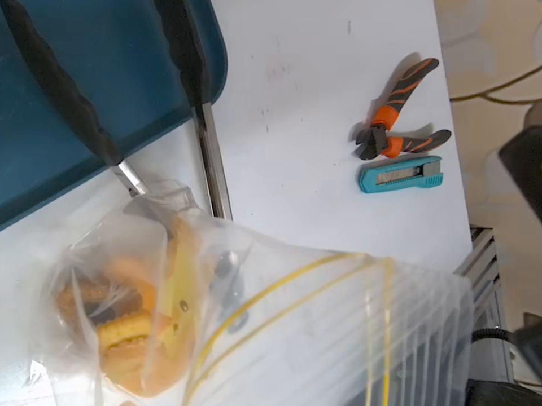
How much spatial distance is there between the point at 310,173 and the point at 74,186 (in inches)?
8.59

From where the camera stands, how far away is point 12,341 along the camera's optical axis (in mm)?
179

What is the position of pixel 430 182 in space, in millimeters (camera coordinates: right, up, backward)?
(168, 17, -486)

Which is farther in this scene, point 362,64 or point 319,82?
point 362,64

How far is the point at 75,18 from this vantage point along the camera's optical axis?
21.0cm

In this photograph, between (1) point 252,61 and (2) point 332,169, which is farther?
(2) point 332,169

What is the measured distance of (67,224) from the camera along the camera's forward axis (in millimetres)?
205

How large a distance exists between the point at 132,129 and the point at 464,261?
1.614 feet

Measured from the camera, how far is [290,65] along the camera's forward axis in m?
0.347

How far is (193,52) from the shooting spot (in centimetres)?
24.0

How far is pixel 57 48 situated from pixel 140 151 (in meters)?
0.073

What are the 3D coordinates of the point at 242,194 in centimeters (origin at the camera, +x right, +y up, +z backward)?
(-2.5, 0.6, -30.6)

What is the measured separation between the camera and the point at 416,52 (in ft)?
1.611

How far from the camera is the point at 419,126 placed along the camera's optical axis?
49.4 centimetres

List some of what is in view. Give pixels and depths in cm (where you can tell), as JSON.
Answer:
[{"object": "cutter", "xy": [401, 176], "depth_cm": 45.4}, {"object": "clear resealable bag", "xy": [277, 356]}]

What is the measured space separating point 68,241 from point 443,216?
46.3cm

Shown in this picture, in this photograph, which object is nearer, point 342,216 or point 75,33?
point 75,33

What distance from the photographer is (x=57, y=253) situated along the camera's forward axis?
199 mm
